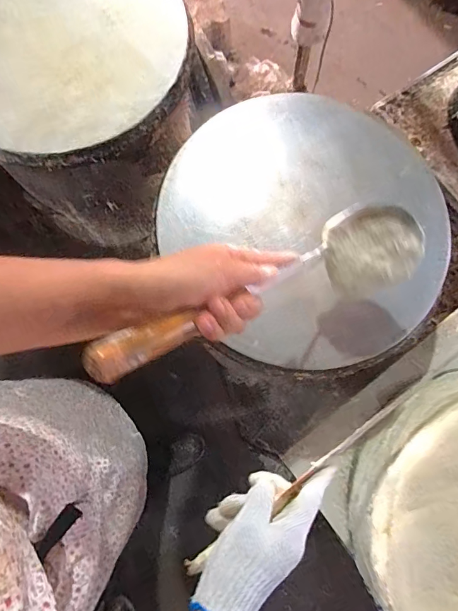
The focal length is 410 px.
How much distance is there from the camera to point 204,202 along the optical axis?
0.550 metres

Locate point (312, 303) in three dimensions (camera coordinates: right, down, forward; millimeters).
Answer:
(105, -2, 514)

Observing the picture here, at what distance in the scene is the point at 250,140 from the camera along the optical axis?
55.9 cm

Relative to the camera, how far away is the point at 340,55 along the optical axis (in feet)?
5.522

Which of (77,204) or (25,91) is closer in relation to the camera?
(25,91)

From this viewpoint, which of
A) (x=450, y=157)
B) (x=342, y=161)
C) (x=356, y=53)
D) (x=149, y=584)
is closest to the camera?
(x=342, y=161)

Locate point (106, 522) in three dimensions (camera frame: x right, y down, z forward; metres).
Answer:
(-0.178, 0.316, 0.596)

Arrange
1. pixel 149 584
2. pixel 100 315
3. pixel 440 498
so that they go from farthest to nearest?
1. pixel 149 584
2. pixel 440 498
3. pixel 100 315

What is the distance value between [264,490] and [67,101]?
0.562m

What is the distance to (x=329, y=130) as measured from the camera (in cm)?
56.6

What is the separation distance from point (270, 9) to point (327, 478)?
1.799 meters

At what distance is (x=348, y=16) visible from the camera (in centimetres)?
166.6

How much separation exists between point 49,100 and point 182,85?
0.616 ft

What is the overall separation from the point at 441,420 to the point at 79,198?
2.149 feet

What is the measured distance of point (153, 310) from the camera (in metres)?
0.320

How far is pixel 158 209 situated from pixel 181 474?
3.367 ft

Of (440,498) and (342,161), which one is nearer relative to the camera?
(440,498)

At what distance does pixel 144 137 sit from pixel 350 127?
0.956 feet

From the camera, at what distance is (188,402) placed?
1.350 metres

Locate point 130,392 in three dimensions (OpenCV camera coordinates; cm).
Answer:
(-31.6, 27.9, 131.8)

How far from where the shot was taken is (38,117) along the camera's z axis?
22.47 inches

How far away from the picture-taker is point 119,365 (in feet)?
0.978
